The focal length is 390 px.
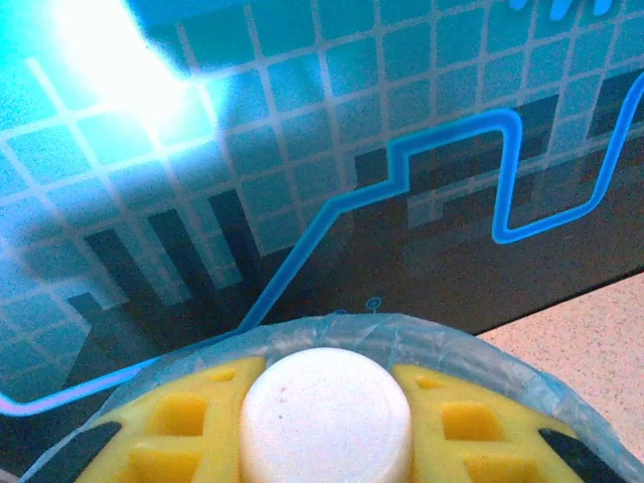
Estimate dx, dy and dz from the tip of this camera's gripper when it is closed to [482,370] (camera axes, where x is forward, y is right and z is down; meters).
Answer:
(0.057, 0.061, 0.016)

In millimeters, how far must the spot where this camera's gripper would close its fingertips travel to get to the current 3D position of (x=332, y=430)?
32

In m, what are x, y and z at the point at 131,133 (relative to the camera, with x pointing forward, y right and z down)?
(0.230, -0.113, -0.064)

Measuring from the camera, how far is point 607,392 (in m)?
0.41

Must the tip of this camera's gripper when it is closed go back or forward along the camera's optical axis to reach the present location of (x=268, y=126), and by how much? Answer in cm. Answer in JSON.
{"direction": "forward", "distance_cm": 16.0}

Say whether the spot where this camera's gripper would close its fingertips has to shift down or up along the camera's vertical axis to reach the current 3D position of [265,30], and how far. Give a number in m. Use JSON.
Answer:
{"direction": "up", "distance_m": 0.153}

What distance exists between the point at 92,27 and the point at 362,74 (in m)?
0.15

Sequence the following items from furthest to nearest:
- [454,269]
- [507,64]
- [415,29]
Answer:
1. [454,269]
2. [507,64]
3. [415,29]

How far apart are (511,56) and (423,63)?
70mm

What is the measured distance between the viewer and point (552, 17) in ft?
0.88

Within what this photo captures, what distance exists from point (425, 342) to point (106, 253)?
0.734ft

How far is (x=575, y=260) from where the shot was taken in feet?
1.49

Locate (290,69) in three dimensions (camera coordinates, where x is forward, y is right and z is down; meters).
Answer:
(0.236, -0.019, -0.104)

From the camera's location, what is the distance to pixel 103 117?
220 millimetres

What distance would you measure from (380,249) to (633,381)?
320 mm

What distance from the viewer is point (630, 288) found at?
49.6cm

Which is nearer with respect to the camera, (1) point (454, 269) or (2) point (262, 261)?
(2) point (262, 261)

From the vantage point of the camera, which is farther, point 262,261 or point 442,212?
point 442,212

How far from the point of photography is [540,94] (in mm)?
302

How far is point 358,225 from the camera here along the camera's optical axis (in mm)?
327

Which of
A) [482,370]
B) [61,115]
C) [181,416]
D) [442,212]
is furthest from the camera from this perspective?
[442,212]

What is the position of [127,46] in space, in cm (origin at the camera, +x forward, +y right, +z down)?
(20.4, -10.3, -10.2)

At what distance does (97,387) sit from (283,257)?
0.686 ft

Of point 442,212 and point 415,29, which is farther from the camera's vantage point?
point 442,212

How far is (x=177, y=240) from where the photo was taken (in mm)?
284

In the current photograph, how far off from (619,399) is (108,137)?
1.704ft

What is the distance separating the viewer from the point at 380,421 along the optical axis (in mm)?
66
